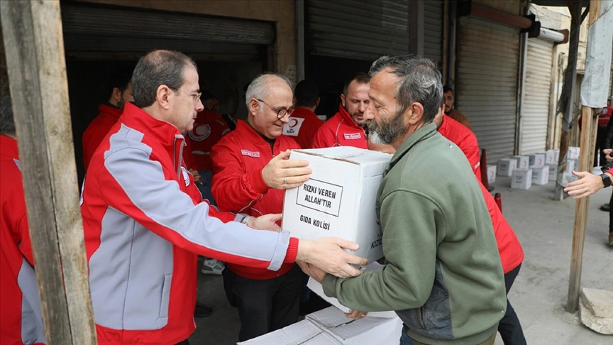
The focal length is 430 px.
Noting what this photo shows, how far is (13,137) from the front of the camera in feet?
6.34

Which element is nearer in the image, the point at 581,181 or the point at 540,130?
the point at 581,181

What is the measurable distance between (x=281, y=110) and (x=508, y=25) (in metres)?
10.7

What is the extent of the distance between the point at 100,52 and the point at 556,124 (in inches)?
587

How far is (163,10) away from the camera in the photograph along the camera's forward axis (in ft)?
14.4

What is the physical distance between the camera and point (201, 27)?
4.75 meters

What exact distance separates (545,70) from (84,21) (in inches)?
547

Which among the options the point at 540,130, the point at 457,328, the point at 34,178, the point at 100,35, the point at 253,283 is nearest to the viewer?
the point at 34,178

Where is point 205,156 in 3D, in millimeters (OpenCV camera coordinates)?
(-1221, -193, 5141)

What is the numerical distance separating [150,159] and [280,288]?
1.28 m

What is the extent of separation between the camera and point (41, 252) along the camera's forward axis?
3.57 ft

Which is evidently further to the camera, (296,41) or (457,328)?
(296,41)

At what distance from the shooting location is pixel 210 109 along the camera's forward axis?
17.9 ft

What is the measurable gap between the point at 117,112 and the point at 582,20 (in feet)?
24.9

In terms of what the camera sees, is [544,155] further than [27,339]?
Yes

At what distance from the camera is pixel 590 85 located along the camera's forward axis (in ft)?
11.5

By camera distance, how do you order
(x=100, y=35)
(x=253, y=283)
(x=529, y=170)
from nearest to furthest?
1. (x=253, y=283)
2. (x=100, y=35)
3. (x=529, y=170)

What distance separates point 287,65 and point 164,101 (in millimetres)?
4115

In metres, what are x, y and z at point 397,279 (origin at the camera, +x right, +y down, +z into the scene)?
(0.31, 0.36, 1.43)

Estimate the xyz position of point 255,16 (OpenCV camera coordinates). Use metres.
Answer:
(-0.62, -1.90, 5.20)

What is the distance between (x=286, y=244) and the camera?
165 centimetres

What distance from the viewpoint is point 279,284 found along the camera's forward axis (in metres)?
2.52

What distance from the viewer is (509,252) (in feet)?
7.55
